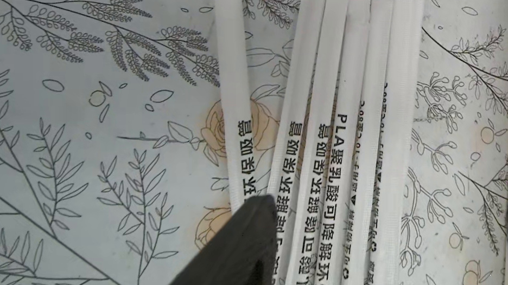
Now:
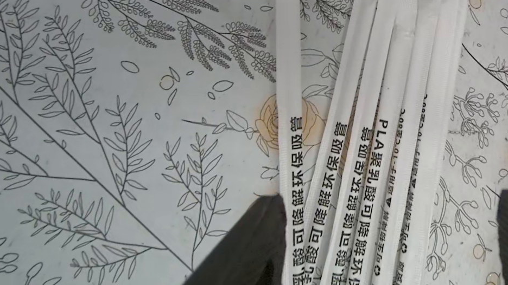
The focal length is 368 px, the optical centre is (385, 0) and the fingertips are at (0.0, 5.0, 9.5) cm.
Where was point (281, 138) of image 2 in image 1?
[228, 145]
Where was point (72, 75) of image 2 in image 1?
out of view
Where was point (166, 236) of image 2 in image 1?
[106, 265]
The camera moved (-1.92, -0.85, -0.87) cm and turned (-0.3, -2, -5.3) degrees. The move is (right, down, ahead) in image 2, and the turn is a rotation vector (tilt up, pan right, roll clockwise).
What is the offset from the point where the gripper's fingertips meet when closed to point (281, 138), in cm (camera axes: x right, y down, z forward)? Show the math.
Same point in image 1: (228, 145)
Lens distortion: small
Without the rotation = (228, 145) rotated by (0.3, 2, 5.3) degrees = (231, 126)
Shift in x = 231 - 281 = -50 px
Pixels from centre = 231 - 385 = -154 px
Depth = (focal length * move right - pixels from centre * move ahead) / shift = (368 * (-1.92) - (-154) * (-0.87)) / (-50) = (-706.56 - 133.98) / (-50) = -840.54 / (-50) = 16.8 cm
Right of the camera: about -4.8 cm
Down from the camera: about 5.9 cm
From the fingertips = (right, down, depth) - fingertips = (-4.8, 5.9, 16.8) - (0.0, 5.0, 9.5) = (-4.8, 0.9, 7.3) cm
Is that point where the fingertips would close? no
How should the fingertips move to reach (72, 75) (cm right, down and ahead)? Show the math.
Same point in image 1: out of view, so can't triangulate
Depth: about 15.6 cm
Right of the camera: about -13.3 cm
Down from the camera: about 2.9 cm
From the fingertips = (right, down, depth) - fingertips = (-13.3, 2.9, 15.6) - (0.0, 5.0, 9.5) = (-13.3, -2.1, 6.1) cm
Is that point where the fingertips would close? no
